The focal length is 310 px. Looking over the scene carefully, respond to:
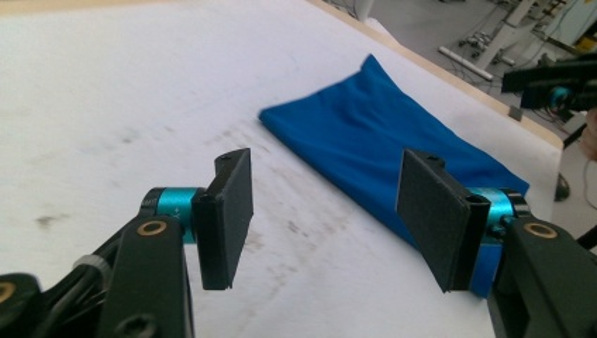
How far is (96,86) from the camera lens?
25.8cm

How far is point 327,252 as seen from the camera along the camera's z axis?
0.206 m

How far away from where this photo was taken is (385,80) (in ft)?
1.258

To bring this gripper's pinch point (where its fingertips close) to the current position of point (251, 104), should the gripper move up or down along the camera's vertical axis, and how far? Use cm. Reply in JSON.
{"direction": "up", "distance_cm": 6.4}

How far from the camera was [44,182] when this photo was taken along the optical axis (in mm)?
188

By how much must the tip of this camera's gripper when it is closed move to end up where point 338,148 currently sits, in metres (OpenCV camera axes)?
(0.027, -0.021, 0.168)

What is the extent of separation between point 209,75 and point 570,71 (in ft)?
1.128

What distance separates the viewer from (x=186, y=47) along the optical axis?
338mm

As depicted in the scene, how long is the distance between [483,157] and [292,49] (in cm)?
26.2

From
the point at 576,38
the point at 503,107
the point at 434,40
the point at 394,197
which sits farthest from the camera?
the point at 576,38

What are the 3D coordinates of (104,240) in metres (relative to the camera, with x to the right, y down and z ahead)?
(-0.111, 0.041, 0.174)

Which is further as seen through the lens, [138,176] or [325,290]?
[138,176]

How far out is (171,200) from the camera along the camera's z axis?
0.267 feet

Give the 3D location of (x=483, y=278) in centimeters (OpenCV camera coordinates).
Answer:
(13.3, 7.8, 21.8)

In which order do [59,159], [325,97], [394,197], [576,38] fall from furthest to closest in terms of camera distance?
[576,38] → [325,97] → [394,197] → [59,159]

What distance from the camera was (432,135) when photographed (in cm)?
33.3

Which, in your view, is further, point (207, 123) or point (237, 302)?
point (207, 123)

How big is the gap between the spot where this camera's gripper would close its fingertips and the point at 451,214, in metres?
0.045

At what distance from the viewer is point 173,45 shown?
0.333m

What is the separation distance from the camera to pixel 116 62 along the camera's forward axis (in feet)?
0.944

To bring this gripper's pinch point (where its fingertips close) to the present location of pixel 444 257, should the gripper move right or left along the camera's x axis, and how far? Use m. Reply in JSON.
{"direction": "right", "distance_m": 0.029}

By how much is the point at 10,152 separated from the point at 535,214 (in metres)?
0.434

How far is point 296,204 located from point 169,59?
209mm

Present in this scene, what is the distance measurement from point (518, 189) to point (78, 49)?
450 millimetres

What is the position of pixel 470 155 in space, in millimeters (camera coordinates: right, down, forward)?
(180, -14, 318)

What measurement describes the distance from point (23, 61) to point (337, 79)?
30.6cm

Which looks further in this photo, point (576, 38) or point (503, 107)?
point (576, 38)
